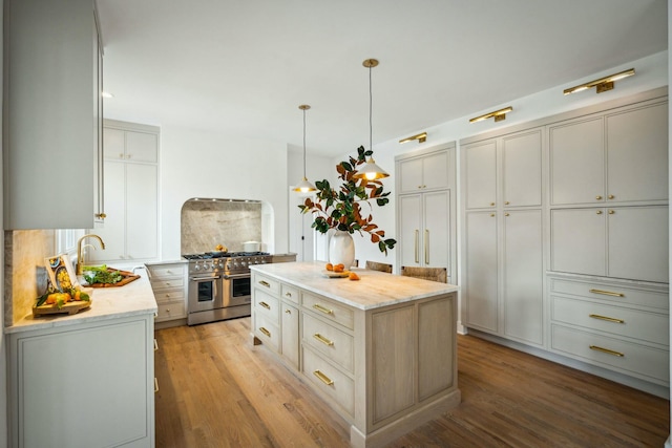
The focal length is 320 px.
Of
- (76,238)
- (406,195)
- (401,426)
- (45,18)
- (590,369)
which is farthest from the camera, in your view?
(406,195)

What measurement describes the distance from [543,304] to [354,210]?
7.41 ft

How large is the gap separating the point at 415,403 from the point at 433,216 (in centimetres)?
269

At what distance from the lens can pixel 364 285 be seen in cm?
242

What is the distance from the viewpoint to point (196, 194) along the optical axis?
181 inches

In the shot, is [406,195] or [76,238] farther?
[406,195]

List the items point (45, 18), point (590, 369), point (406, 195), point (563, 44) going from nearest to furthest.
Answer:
point (45, 18) → point (563, 44) → point (590, 369) → point (406, 195)

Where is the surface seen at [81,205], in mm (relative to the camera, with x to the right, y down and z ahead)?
(-1339, -99, 1671)

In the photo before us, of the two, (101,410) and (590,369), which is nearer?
(101,410)

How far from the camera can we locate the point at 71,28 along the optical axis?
166 cm

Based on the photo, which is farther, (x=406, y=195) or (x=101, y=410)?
(x=406, y=195)

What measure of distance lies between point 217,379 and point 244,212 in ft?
10.2

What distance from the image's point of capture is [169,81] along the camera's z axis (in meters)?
3.03

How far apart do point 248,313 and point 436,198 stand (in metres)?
3.22

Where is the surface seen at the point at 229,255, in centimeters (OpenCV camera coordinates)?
(-164, 48, 489)

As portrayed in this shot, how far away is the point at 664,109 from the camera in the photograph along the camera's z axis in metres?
2.53

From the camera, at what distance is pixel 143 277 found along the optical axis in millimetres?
3090

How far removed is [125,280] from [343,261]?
74.2 inches

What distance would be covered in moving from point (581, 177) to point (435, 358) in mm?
2251

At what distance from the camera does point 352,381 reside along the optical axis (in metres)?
2.03

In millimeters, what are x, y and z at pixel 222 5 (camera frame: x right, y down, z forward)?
(-714, -1368, 1991)

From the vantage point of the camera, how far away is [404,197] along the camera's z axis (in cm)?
479

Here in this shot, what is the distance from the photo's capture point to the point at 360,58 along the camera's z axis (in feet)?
8.60
